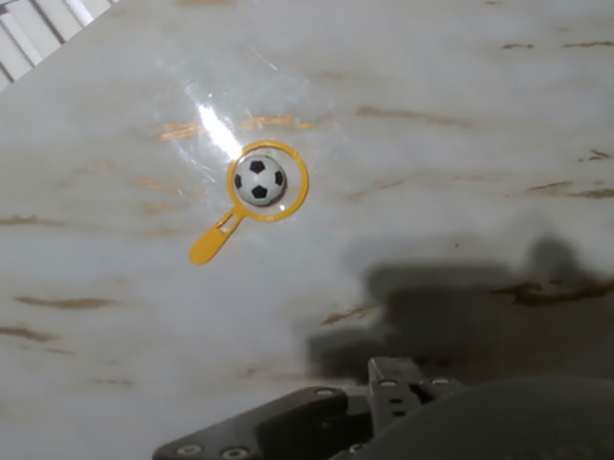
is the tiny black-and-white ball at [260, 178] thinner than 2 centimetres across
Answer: No.
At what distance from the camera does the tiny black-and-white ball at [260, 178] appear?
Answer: From the lens, the tiny black-and-white ball at [260, 178] is about 41.3 centimetres away.
